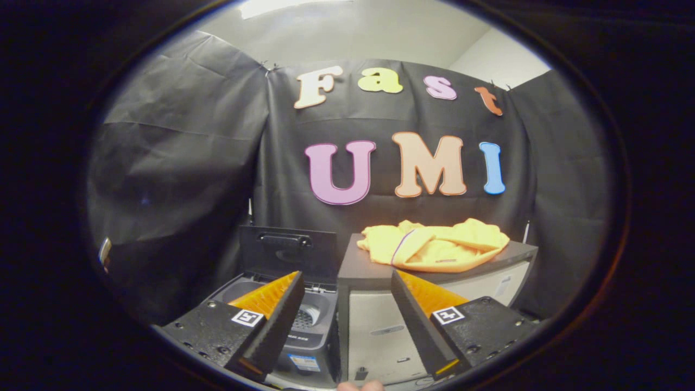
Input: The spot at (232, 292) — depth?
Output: 378 mm.
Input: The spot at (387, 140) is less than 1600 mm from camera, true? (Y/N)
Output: Y.
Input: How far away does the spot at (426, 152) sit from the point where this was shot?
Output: 650 mm.
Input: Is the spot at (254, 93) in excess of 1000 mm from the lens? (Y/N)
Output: N.
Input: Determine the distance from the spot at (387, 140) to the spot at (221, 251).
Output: 828 mm.
